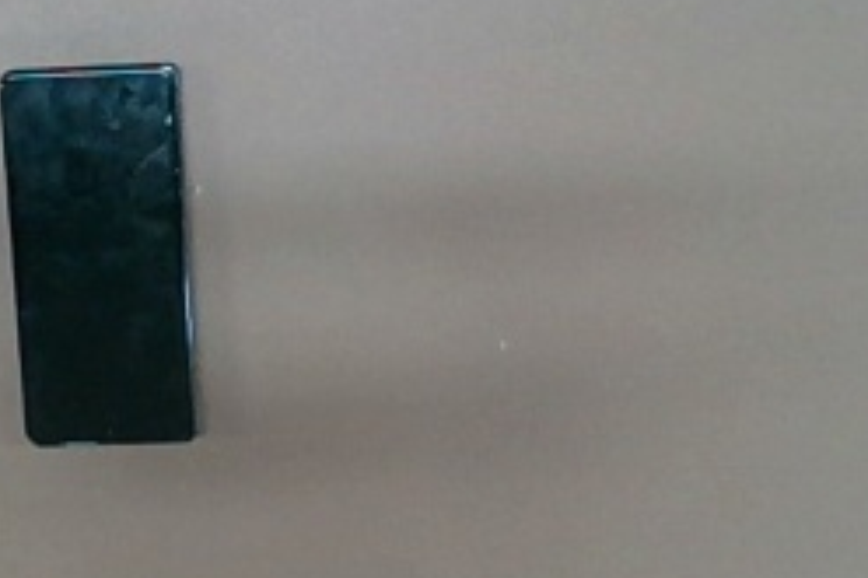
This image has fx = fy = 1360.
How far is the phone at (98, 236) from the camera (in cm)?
56.2
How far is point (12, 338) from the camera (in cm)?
56.8
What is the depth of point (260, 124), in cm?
55.2
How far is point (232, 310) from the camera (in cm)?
56.7
